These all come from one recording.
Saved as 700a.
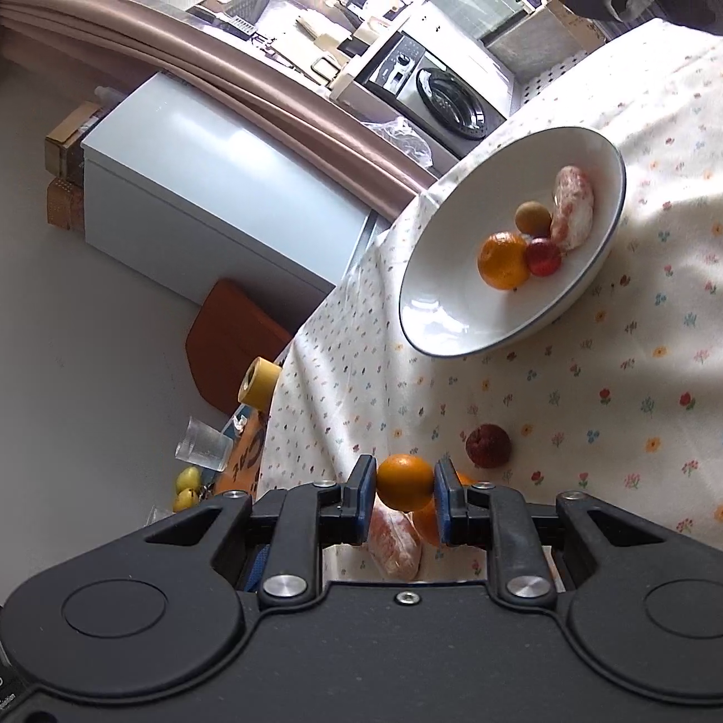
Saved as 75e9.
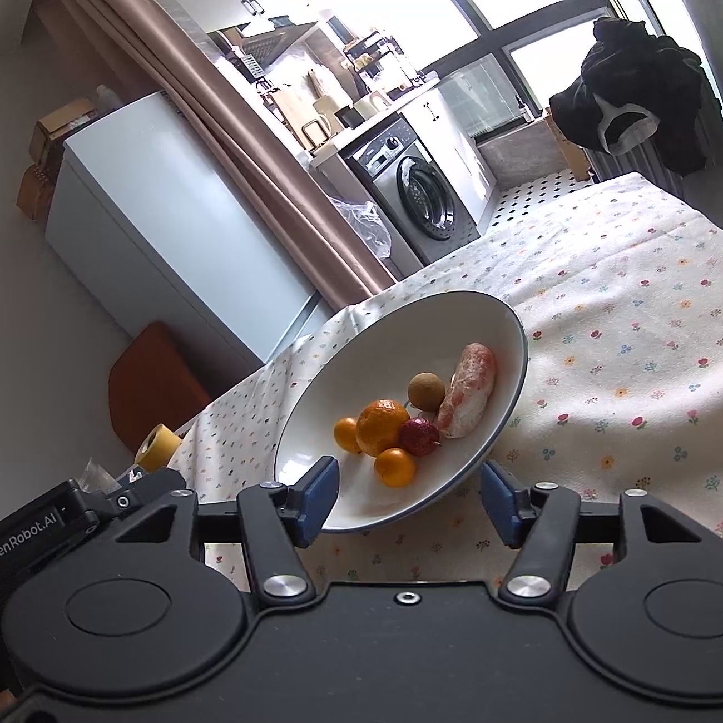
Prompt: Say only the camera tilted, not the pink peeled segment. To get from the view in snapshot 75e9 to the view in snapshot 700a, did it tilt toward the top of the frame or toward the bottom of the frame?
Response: Toward the bottom of the frame.

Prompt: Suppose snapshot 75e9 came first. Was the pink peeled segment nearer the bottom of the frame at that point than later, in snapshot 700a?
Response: Yes.

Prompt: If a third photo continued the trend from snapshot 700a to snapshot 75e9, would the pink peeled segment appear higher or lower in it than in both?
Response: Lower.

